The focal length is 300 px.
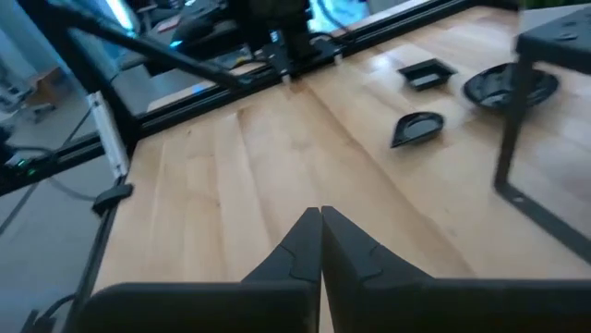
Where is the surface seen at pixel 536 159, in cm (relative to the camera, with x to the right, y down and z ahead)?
(22.7, -0.8, 27.6)

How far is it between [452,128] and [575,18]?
17.2 centimetres

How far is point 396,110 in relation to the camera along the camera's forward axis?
400 mm

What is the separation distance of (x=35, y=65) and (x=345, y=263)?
529.3 cm

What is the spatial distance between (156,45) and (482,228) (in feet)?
1.794

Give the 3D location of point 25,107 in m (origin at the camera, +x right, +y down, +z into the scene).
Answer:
(-3.259, -0.737, 3.625)

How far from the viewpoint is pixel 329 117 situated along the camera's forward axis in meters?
0.434

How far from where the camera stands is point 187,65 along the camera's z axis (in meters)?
0.527

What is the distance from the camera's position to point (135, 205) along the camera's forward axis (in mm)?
404

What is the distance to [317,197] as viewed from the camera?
319 mm

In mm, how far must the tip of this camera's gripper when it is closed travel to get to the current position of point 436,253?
170

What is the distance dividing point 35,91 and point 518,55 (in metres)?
4.971

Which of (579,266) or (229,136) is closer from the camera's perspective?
(579,266)

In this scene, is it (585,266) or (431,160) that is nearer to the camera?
(585,266)

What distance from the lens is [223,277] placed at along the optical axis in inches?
10.86

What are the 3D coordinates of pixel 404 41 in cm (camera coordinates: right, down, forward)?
(21.0, -23.9, 56.1)

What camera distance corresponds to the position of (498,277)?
21.0cm

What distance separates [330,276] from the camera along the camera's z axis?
0.087 metres

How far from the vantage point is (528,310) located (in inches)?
1.40

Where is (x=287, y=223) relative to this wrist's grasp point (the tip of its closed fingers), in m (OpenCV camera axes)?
(-0.016, 0.037, 0.195)

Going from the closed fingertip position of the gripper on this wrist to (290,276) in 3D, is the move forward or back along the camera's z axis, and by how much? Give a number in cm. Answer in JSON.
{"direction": "back", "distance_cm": 4.9}

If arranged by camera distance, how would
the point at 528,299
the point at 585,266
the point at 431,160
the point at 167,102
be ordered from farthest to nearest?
the point at 167,102 > the point at 431,160 > the point at 585,266 > the point at 528,299

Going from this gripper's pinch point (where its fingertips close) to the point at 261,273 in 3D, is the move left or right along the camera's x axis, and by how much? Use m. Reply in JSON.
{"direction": "left", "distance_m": 0.017}

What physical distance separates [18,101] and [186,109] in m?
4.349

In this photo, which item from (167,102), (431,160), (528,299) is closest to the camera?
(528,299)

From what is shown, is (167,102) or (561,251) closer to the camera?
(561,251)

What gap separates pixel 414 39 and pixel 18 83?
472.9 cm
